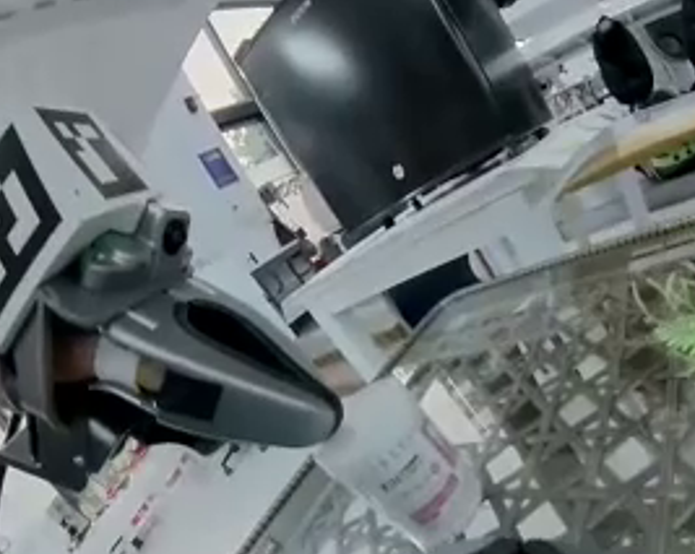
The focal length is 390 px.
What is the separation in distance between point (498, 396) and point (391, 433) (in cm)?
14.1

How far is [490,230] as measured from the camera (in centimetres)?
51.7

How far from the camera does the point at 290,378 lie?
195 millimetres

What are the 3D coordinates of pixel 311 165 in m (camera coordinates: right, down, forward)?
(-0.081, -0.230, 0.865)

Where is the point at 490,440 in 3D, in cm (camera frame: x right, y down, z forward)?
(9.2, 11.3, 24.2)

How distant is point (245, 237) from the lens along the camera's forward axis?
445.7 centimetres

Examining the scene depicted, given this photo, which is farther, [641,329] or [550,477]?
[641,329]

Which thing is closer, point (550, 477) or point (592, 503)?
point (592, 503)

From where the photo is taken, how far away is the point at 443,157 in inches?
26.85

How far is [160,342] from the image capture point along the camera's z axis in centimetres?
16.9

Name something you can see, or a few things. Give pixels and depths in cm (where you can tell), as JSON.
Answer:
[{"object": "cotton swab container", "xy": [402, 456], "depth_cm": 17.7}, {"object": "glass-topped woven counter", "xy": [584, 368]}]

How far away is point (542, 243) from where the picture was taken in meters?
0.481

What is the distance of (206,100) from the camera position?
16.270 feet

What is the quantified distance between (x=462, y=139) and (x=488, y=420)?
522mm

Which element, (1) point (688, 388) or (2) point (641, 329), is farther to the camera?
(2) point (641, 329)

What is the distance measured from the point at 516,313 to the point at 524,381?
4.91 inches

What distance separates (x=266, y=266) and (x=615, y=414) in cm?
431.2

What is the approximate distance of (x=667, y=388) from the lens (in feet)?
0.541
